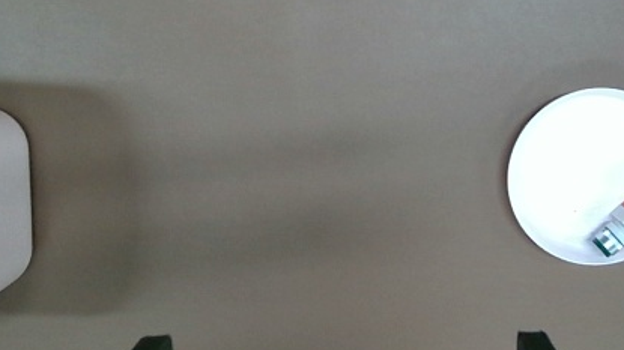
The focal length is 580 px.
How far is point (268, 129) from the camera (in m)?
0.614
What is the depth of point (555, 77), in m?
0.599
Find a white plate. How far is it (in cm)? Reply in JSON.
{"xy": [599, 146], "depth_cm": 60.3}
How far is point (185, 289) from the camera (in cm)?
63.7
